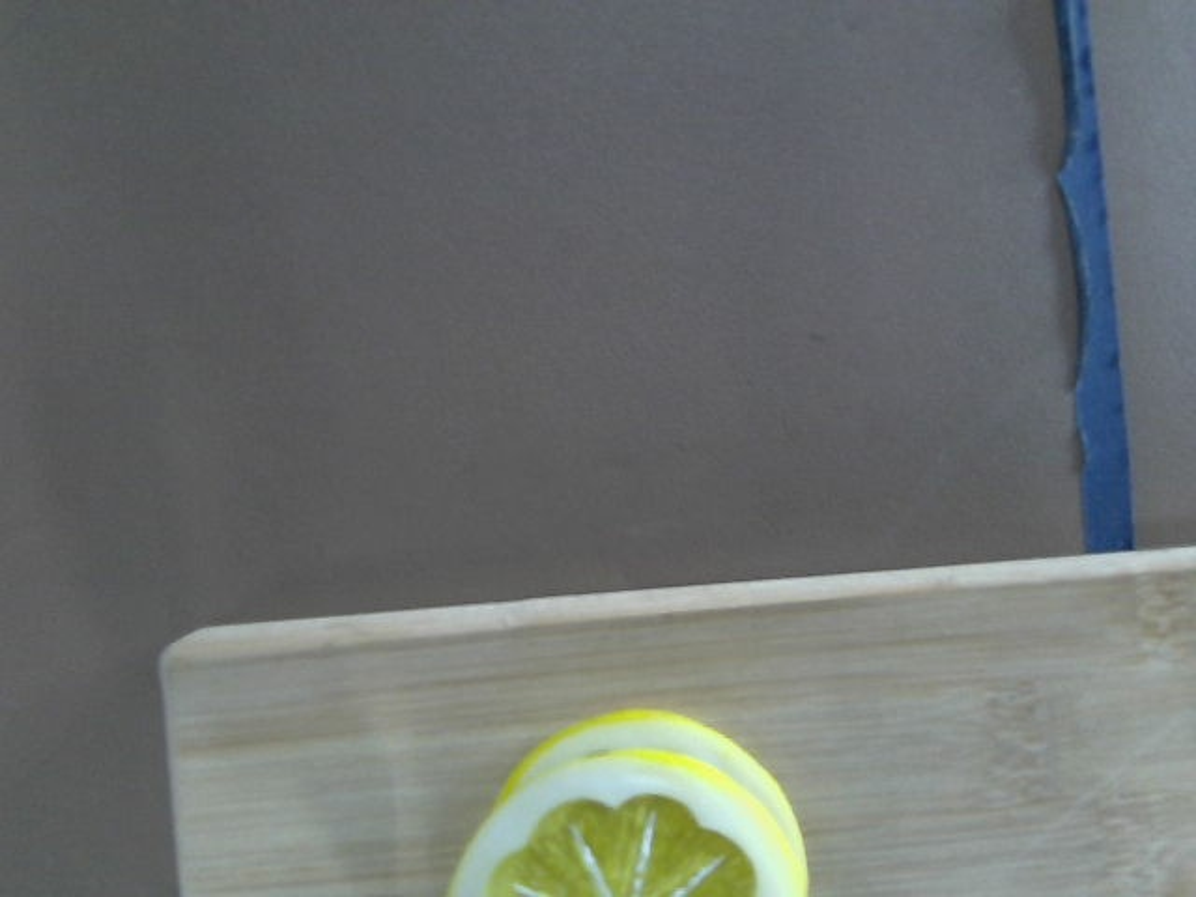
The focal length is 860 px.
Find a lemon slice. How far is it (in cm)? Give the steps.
Position in the image: (621, 823)
Edges: (484, 823), (776, 823)
Apparent span = 776 − 484 = 292 px
Physical span ≈ 4.9 cm
Depth = focal length × physical span ÷ apparent span = 860 × 4.9 ÷ 292 = 14.4 cm
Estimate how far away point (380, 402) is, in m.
0.175
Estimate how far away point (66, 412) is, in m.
0.174
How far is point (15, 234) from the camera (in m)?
0.174
